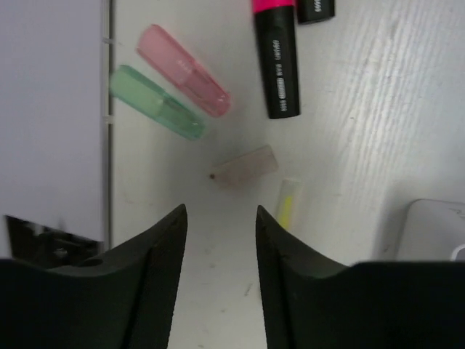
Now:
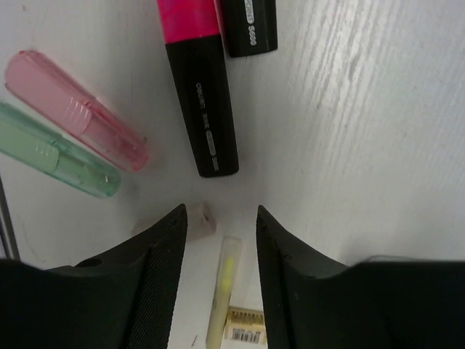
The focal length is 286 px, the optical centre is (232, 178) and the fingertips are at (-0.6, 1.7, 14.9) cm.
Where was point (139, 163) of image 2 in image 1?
[223, 109]
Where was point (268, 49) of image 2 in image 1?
[328, 16]
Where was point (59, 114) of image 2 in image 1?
[169, 70]
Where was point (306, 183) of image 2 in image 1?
[356, 127]
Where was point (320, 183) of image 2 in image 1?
[367, 128]
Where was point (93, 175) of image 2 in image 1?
[186, 120]
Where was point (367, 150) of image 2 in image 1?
[408, 98]
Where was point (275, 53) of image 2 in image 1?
[334, 19]
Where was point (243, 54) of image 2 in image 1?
[309, 20]
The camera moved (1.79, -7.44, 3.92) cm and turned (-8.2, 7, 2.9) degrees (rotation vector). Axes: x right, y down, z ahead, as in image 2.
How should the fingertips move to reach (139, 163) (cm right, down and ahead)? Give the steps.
Same point in image 1: (223, 109)
Lens distortion: small
Corrected for the turn = (223, 109) rotated by (8.2, -7, -2.9) degrees = (182, 64)
Shift in y = 64 - 163 = -99 px
Pixels from centre = 64 - 178 = -114 px
Depth = (focal length · move down - pixels from centre · move ahead) / shift = (286 · (-7.44) - (-114) · 3.92) / (-99) = (-2127.84 - (-446.88)) / (-99) = -1680.96 / (-99) = 17.0 cm
Right of the camera = (x - centre x) · depth / focal length = (139 - 232) · 17.0 / 286 = -5.5 cm
Down from the camera = (y - centre y) · depth / focal length = (163 - 178) · 17.0 / 286 = -0.9 cm
Offset = (right, down, depth) - fingertips = (-5.5, -0.9, 17.0) - (-0.6, 1.7, 14.9) = (-4.9, -2.6, 2.1) cm
Between the fingers? no
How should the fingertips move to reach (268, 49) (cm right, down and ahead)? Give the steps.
Same point in image 1: (328, 16)
Lens distortion: small
Corrected for the turn = (328, 16) rotated by (8.2, -7, -2.9) degrees = (288, -41)
Shift in y = -41 - 49 = -90 px
Pixels from centre = -41 - 178 = -219 px
Depth = (focal length · move down - pixels from centre · move ahead) / shift = (286 · (-7.44) - (-219) · 3.92) / (-90) = (-2127.84 - (-858.48)) / (-90) = -1269.36 / (-90) = 14.1 cm
Right of the camera = (x - centre x) · depth / focal length = (268 - 232) · 14.1 / 286 = 1.8 cm
Down from the camera = (y - centre y) · depth / focal length = (49 - 178) · 14.1 / 286 = -6.4 cm
Offset = (right, down, depth) - fingertips = (1.8, -6.4, 14.1) - (-0.6, 1.7, 14.9) = (2.4, -8.1, -0.8) cm
Between the fingers? no
